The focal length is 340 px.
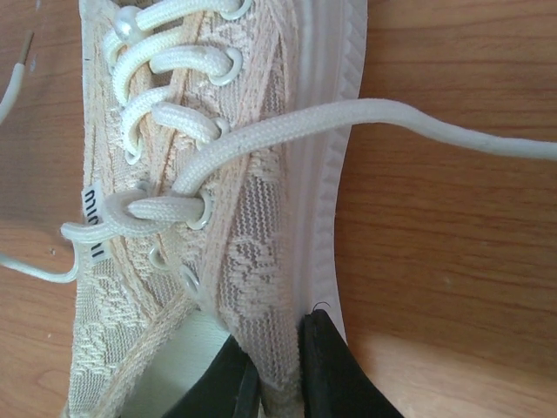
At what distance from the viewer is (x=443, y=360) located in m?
0.12

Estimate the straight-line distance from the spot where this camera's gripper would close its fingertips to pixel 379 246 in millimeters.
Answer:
51

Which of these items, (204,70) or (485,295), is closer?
(204,70)

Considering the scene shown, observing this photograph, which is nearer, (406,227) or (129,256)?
(129,256)

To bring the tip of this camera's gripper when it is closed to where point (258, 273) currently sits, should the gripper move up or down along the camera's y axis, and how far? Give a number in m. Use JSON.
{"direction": "up", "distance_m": 0.020}

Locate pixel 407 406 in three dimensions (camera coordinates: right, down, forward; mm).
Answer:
(46, 70, 120)

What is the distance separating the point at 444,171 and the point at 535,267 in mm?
41

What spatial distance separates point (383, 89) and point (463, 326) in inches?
3.49

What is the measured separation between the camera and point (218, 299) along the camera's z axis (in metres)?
0.07

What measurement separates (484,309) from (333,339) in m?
0.07

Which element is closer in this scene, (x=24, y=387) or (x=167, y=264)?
(x=167, y=264)

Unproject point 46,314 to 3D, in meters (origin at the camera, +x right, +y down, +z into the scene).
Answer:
(-0.140, 0.064, 0.202)

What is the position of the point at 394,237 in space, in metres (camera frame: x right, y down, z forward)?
(0.042, 0.011, 0.124)

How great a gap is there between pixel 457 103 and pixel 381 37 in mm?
38

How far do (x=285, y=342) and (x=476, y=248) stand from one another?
0.251ft

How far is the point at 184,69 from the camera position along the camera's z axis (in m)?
0.09

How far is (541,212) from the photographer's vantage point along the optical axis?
106 millimetres

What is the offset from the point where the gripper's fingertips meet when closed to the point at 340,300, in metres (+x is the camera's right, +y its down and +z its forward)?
(0.023, 0.002, 0.036)

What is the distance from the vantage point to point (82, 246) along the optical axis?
102 mm

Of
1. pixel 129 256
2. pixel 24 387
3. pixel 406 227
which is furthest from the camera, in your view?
pixel 24 387

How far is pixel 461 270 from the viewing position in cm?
11.5

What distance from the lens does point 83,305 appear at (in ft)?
0.33

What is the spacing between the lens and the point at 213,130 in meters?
0.08

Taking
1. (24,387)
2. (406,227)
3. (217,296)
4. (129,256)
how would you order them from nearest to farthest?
(217,296) → (129,256) → (406,227) → (24,387)

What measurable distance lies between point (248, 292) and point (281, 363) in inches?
0.69

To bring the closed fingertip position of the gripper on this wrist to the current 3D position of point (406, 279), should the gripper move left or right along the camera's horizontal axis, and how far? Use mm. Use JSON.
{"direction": "right", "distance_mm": 45}

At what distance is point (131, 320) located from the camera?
0.302 ft
